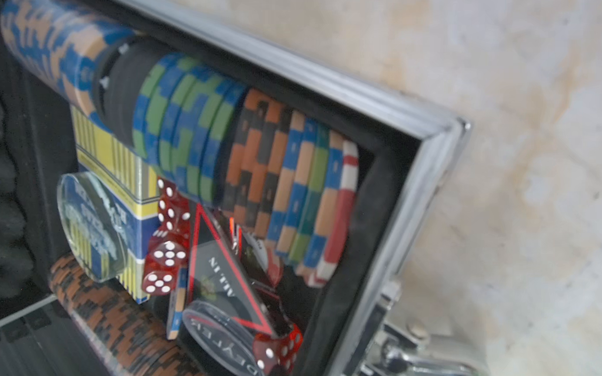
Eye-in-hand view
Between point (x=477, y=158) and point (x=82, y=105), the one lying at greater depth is point (x=82, y=105).
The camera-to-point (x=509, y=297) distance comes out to eight centimetres.
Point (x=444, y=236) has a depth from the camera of nine centimetres.
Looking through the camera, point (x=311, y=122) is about seven centimetres away.
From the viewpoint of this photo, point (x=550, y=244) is seven centimetres away.
